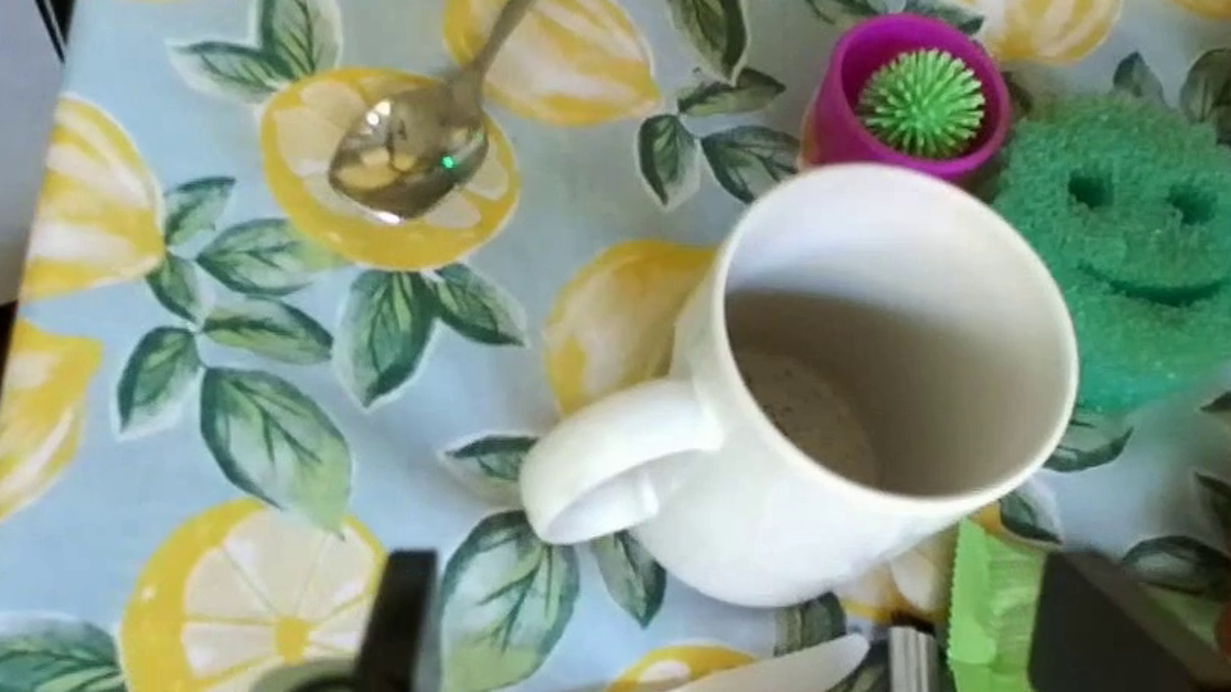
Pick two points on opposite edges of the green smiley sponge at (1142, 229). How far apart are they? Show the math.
True size ≈ 9.7 cm
Opposite edges: (1086, 95), (1204, 377)
Size in pixels = √((1204 - 1086)² + (377 - 95)²) = 306 px
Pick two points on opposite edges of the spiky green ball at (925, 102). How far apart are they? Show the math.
True size ≈ 3.7 cm
Opposite edges: (872, 76), (978, 129)
Size in pixels = √((978 - 872)² + (129 - 76)²) = 119 px
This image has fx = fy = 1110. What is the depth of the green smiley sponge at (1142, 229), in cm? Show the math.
Distance = focal length · true size / size in pixels = 1110 · 9.7 / 306 = 35.2 cm
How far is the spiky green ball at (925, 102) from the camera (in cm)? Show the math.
Distance = focal length · true size / size in pixels = 1110 · 3.7 / 119 = 34.5 cm
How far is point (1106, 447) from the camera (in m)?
0.350
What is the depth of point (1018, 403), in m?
0.256
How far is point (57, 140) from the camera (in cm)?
33.1
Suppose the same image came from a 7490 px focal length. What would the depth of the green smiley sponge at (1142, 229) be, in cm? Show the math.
Distance = focal length · true size / size in pixels = 7490 · 9.7 / 306 = 237.4 cm
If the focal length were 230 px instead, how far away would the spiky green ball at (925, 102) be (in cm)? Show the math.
Distance = focal length · true size / size in pixels = 230 · 3.7 / 119 = 7.2 cm
